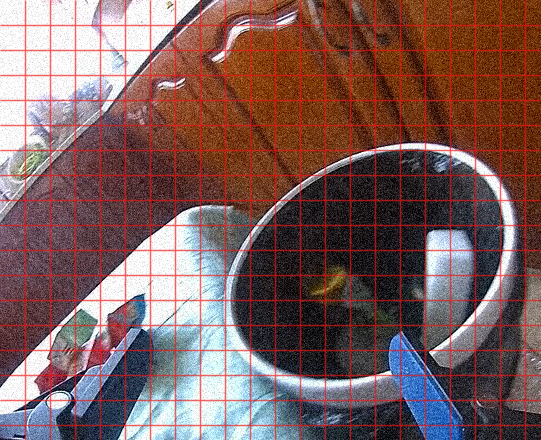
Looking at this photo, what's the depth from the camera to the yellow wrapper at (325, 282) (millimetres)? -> 241 millimeters
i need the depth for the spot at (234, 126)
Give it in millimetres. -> 831 millimeters
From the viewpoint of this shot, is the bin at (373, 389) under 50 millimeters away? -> no
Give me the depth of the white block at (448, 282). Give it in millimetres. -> 191 millimeters
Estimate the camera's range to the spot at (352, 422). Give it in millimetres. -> 144 millimeters
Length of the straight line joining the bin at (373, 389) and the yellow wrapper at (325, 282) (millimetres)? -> 116 millimeters
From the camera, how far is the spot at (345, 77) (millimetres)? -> 499 millimeters
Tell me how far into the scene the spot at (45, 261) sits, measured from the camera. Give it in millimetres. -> 1282 millimeters
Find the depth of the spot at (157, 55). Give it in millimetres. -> 769 millimeters
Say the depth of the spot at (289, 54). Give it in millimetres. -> 531 millimeters
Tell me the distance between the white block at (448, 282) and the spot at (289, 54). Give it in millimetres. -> 482 millimeters
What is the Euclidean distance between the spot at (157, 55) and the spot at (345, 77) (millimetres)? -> 547 millimeters
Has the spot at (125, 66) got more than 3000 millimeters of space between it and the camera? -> no
